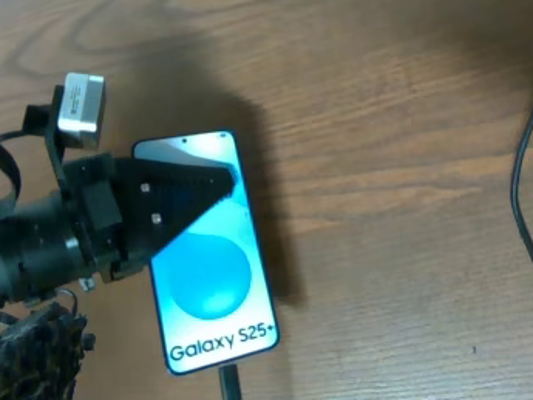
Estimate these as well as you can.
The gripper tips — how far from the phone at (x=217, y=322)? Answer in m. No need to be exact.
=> The distance separating the phone at (x=217, y=322) from the fingertips is 0.25 m.
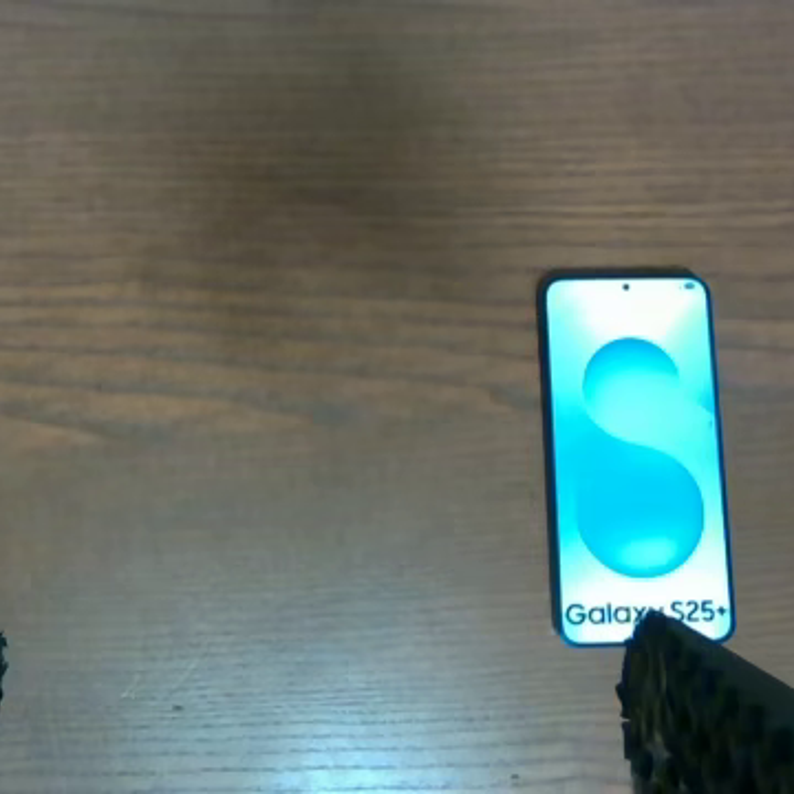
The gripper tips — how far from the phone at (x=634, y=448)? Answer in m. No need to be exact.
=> The distance separating the phone at (x=634, y=448) from the fingertips is 0.25 m.
